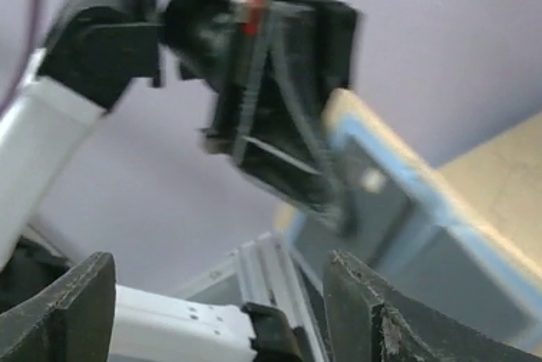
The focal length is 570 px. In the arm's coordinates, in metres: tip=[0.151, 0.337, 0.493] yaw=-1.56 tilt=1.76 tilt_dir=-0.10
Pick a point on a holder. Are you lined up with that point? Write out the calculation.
Holder: pixel (440, 249)
Where the gripper would land if it went straight down: below the image
Gap right in the image ≈ 0.048 m
Gap up in the image ≈ 0.081 m
Image right, in the arm's axes = (cos(yaw), sin(yaw)) = (cos(-1.56), sin(-1.56)) = (0.011, -1.000)
Image up, in the arm's axes = (-sin(yaw), cos(yaw)) = (1.000, 0.011)
Move = gap right × image right + gap up × image up = 0.048 × (0.011, -1.000) + 0.081 × (1.000, 0.011) = (0.082, -0.047) m
Goal = tip + move = (0.151, 0.337) + (0.082, -0.047) = (0.233, 0.290) m
Distance to move = √(0.082² + (-0.047)²) = 0.095 m
Lined up (within 0.02 m)? 0.095 ≥ 0.02, so no
